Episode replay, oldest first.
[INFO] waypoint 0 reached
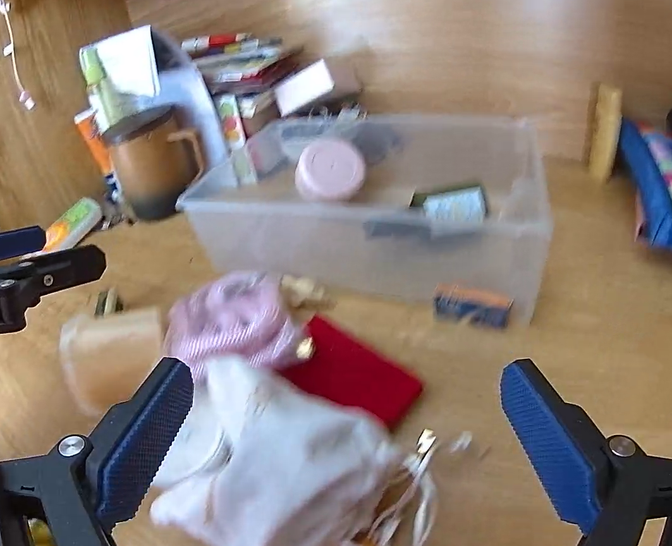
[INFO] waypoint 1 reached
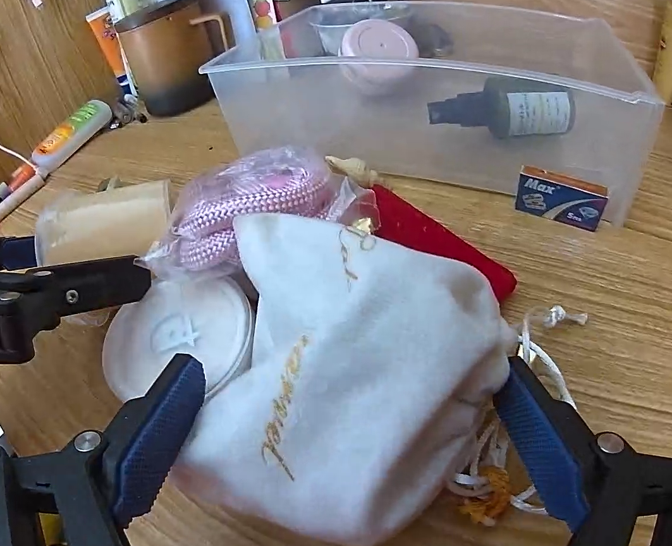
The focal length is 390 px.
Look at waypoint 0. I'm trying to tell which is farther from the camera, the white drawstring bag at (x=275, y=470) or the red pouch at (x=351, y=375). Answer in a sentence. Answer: The red pouch sits farther back.
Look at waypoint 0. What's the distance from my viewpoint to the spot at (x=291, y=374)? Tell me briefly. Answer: 21.2 cm or so.
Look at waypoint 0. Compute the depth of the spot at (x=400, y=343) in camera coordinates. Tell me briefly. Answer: Approximately 24.1 cm.
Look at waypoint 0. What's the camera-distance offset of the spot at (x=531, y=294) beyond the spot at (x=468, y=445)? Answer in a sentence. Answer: The spot at (x=531, y=294) is farther by 3.3 cm.
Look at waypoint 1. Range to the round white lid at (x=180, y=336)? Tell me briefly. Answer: Maybe 13.5 cm.
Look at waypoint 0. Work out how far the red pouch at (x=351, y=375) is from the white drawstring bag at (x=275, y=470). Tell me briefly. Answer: roughly 9.0 cm
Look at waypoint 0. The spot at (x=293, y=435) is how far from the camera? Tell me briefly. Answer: Somewhere near 13.1 cm.
